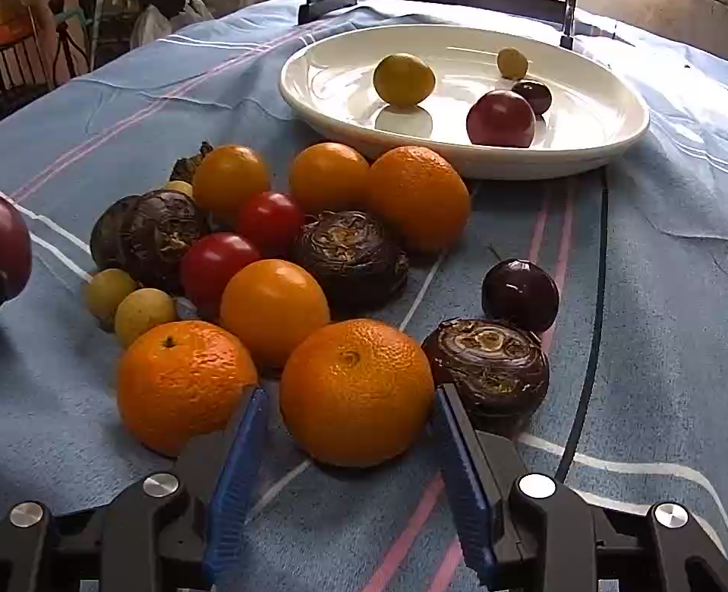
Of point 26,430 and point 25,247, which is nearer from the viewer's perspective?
point 26,430

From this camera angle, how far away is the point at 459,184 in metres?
0.182

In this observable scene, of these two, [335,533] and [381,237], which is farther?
[381,237]

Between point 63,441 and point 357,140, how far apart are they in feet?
0.608

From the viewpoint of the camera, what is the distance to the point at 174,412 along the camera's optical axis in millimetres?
114

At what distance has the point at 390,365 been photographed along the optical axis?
0.121 meters

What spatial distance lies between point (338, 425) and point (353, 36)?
35.1cm

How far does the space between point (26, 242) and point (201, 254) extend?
6.9 cm

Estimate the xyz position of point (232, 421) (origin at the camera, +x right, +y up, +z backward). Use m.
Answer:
(-0.030, -0.029, -0.103)

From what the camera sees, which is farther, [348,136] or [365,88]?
[365,88]

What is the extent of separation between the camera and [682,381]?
14.3 cm

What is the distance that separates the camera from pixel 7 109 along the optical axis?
219.6cm

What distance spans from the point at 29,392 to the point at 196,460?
0.090 meters

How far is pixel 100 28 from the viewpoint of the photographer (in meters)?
1.472

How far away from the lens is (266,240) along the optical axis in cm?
18.2

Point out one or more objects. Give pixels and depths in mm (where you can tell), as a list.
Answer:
- water chestnut (486, 366)
- dark cherry (521, 296): 156 mm
- black cable (603, 256)
- mandarin (356, 393): 117 mm

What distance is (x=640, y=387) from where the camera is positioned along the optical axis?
0.471 ft

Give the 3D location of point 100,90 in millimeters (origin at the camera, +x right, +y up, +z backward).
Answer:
(-265, 205, -383)
